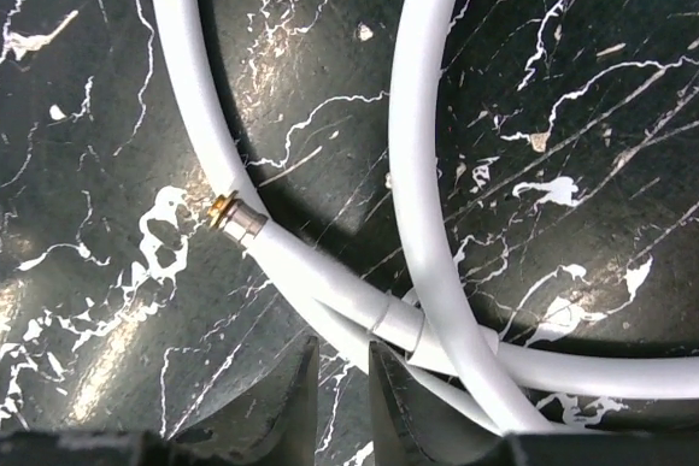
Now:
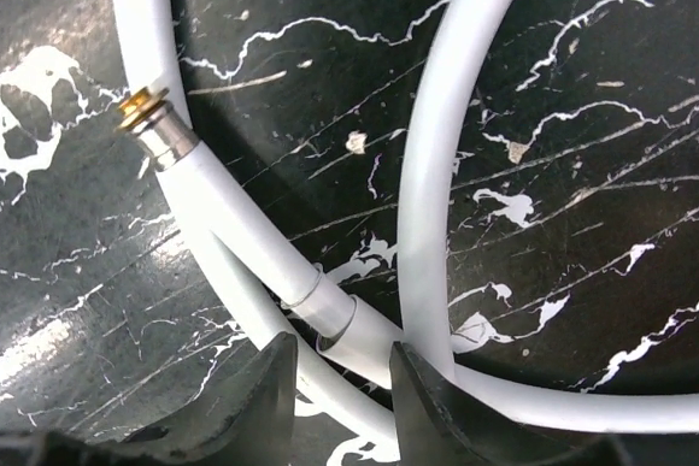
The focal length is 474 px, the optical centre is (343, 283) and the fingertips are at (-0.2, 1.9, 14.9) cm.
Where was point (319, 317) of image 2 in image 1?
[397, 335]
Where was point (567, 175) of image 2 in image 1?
[599, 145]
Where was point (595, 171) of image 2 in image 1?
[630, 132]
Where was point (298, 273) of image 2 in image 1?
[370, 302]
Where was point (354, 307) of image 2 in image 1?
[423, 320]
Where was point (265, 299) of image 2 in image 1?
[357, 329]
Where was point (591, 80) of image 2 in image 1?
[589, 54]
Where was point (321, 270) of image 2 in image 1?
[391, 295]
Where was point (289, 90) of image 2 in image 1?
[329, 158]
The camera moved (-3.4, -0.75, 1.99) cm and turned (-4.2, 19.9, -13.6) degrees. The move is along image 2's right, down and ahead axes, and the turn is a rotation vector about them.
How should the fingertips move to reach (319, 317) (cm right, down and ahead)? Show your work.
Same point in image 1: (397, 335)
Lens distortion: small
With the camera's turn undone = (397, 335) rotated by (4.2, -19.9, 13.6) degrees = (222, 292)
Disparity in x = 222 - 319 = -97 px
Pixels from centre = 222 - 343 = -121 px
Depth = (focal length * move right - pixels from centre * move ahead) / disparity = (474 * (-3.4) - (-121) * 1.99) / (-97) = (-1611.6 - (-240.79)) / (-97) = -1370.81 / (-97) = 14.1 cm
Right of the camera = (x - centre x) * depth / focal length = (319 - 343) * 14.1 / 474 = -0.7 cm
Down from the camera = (y - centre y) * depth / focal length = (317 - 283) * 14.1 / 474 = 1.0 cm
Offset = (right, down, depth) - fingertips = (-0.7, 1.0, 14.1) - (-0.2, 1.9, 14.9) = (-0.5, -0.9, -0.8) cm
Would the fingertips close on that exact spot? maybe
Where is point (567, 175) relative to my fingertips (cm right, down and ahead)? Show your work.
Same point in image 1: (599, 145)
Lens distortion: small
With the camera's turn undone = (599, 145) rotated by (4.2, -19.9, 13.6) degrees = (443, 166)
Disparity in x = 443 - 567 = -124 px
Pixels from centre = 443 - 343 = 100 px
Depth = (focal length * move right - pixels from centre * move ahead) / disparity = (474 * (-3.4) - 100 * 1.99) / (-124) = (-1611.6 - 199) / (-124) = -1810.6 / (-124) = 14.6 cm
Right of the camera = (x - centre x) * depth / focal length = (567 - 343) * 14.6 / 474 = 6.9 cm
Down from the camera = (y - centre y) * depth / focal length = (175 - 283) * 14.6 / 474 = -3.3 cm
Offset = (right, down, depth) - fingertips = (6.9, -3.3, 14.6) - (-0.2, 1.9, 14.9) = (7.1, -5.2, -0.3) cm
Would the fingertips close on that exact spot? no
